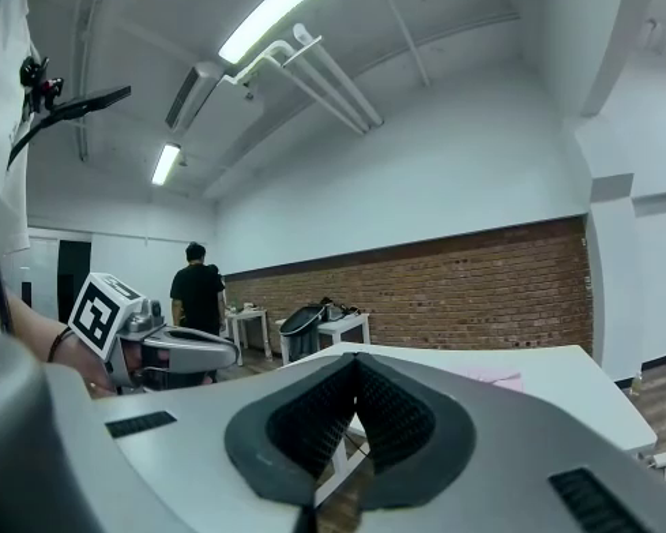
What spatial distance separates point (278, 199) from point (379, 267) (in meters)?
1.83

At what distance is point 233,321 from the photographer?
2880 millimetres

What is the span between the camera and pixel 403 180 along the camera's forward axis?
175.9 cm

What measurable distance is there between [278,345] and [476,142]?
3543mm

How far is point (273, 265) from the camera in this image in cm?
297.4

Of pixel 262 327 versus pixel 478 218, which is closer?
pixel 478 218

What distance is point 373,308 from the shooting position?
209.7 cm

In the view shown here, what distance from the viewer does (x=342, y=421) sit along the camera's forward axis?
0.308 ft

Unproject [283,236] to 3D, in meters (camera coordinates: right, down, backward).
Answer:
(-0.682, -0.410, -2.810)

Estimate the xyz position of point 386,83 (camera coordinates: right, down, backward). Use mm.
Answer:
(512, -1918, -1653)

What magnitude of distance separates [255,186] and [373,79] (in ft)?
8.21

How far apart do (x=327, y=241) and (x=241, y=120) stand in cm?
158.6

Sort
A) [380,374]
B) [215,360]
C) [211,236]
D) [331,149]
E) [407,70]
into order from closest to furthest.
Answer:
1. [380,374]
2. [215,360]
3. [407,70]
4. [331,149]
5. [211,236]

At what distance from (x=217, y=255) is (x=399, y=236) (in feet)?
13.13

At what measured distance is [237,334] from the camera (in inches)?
114.31

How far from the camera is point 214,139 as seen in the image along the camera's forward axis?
1.97 m

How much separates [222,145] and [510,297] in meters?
3.35

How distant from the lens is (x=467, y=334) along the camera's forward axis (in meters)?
1.52

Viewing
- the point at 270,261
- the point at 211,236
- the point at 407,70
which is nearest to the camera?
the point at 407,70

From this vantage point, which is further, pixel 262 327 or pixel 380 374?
pixel 262 327

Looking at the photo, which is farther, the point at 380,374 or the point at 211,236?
the point at 211,236

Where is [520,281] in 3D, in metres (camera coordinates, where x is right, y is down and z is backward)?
(1.495, 0.140, -1.257)

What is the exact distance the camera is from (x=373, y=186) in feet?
6.42
